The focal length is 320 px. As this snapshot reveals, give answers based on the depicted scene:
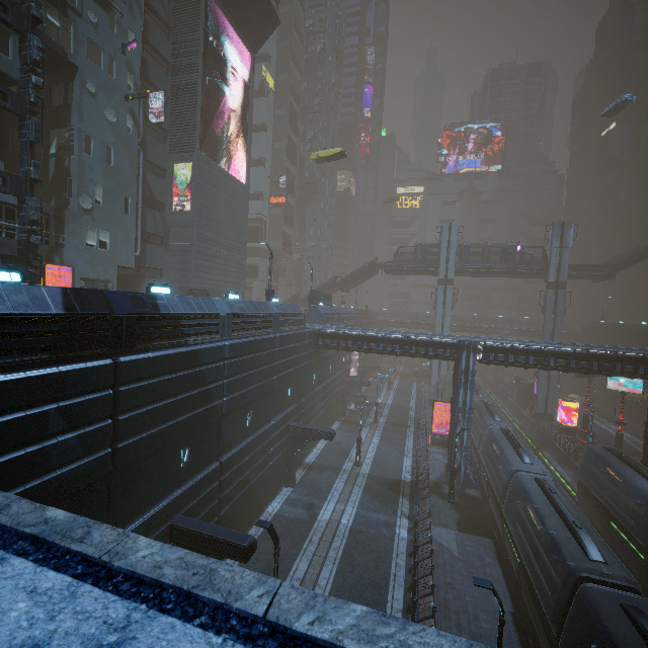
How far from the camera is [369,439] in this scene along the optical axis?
3481 cm

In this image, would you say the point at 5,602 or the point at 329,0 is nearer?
the point at 5,602

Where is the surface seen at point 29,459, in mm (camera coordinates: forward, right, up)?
(8086, -7341, -3373)

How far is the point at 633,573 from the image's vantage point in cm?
1966

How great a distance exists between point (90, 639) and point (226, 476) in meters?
16.8

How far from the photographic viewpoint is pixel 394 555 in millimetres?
18578

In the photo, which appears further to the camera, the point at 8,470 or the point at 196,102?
the point at 196,102

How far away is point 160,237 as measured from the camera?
99.1 ft

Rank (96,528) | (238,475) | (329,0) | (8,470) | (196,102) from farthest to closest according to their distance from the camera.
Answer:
(329,0) > (196,102) > (238,475) > (8,470) > (96,528)

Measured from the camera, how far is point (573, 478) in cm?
3058

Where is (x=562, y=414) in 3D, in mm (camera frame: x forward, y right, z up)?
(48406, 35624, -13539)

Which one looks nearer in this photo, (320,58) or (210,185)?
(210,185)

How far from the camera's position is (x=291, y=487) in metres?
24.9

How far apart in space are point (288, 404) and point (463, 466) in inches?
584

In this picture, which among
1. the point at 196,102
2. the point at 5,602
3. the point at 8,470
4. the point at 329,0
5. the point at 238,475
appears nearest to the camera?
the point at 5,602

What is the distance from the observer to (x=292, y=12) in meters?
58.4

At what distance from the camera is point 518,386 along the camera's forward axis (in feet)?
182

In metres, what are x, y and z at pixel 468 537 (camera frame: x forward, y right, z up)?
(20.45, 9.11, -13.45)

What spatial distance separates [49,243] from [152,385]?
1488 centimetres

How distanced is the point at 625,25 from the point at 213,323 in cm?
12158

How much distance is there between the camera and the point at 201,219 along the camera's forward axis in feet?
99.6

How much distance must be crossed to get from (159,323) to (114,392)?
302cm

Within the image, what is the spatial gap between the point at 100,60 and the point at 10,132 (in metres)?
7.57
